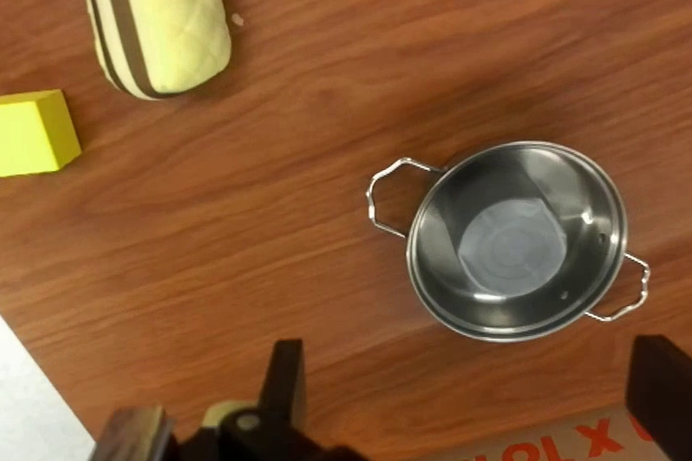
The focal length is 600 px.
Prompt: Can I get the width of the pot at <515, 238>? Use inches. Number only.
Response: 4.0

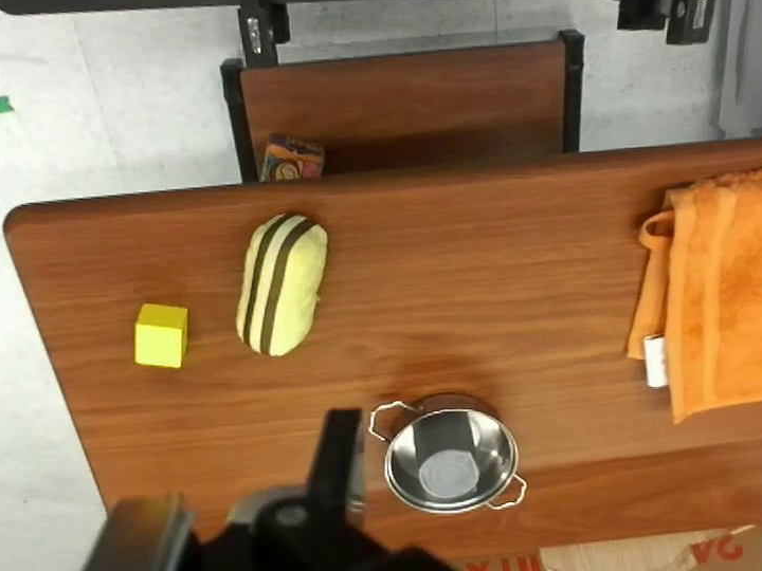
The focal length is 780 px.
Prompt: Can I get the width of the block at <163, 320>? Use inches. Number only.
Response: 1.3

